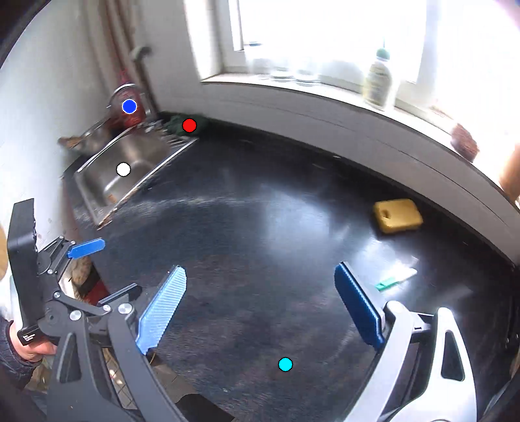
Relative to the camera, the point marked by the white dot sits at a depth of 776 millimeters.
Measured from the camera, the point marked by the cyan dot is 223 millimeters away.
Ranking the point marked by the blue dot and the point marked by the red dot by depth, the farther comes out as the point marked by the blue dot.
